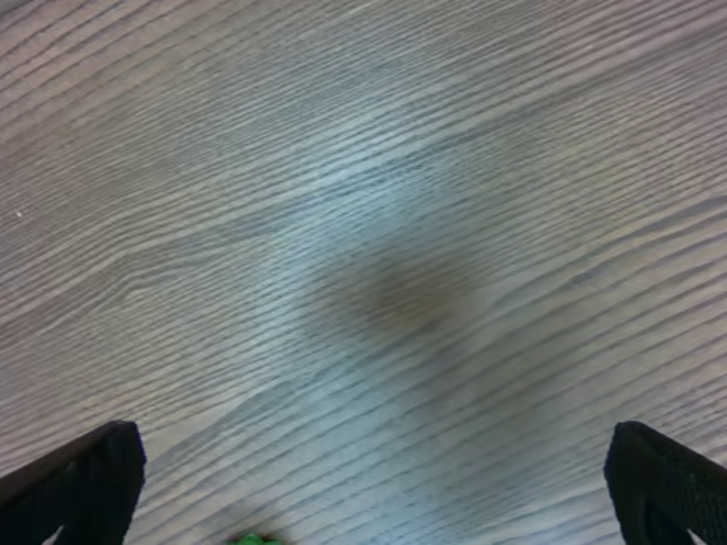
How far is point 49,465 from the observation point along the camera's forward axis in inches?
2.85

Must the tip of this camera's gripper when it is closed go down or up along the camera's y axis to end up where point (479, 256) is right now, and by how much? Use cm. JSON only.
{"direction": "up", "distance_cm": 4.3}

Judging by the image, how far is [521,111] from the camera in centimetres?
26.2

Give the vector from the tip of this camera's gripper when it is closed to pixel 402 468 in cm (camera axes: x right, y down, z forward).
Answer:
(2.1, 7.6, 18.2)

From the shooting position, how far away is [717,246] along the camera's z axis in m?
0.259

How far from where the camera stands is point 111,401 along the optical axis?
28.5 centimetres

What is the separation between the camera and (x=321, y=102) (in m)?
0.268

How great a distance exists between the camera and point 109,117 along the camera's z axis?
276mm

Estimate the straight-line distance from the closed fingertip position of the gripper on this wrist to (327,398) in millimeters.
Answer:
187

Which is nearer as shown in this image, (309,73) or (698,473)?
(698,473)

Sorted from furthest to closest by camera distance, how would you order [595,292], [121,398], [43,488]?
[121,398] > [595,292] > [43,488]

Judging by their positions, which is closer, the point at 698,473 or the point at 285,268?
the point at 698,473

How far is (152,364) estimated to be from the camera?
0.927 ft

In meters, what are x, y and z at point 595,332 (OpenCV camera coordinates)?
(0.127, 0.033, 0.266)

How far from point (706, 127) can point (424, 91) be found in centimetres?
15.0

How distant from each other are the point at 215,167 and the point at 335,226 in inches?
2.94

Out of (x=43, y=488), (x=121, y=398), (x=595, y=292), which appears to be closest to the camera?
(x=43, y=488)

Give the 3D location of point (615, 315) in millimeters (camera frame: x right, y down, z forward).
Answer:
(137, 23, 265)

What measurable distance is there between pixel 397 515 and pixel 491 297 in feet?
0.442

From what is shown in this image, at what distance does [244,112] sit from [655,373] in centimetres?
26.6

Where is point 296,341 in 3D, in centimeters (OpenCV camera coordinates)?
(-3.8, 3.9, 27.7)

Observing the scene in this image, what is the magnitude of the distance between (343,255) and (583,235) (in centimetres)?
13.1

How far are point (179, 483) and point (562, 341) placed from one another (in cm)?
23.3

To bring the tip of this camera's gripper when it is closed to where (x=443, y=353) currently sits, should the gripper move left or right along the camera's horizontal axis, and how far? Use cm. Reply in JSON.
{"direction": "right", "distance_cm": 4.4}

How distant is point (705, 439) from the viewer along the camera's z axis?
0.870 feet

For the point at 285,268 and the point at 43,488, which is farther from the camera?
the point at 285,268

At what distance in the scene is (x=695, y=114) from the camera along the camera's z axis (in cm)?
25.6
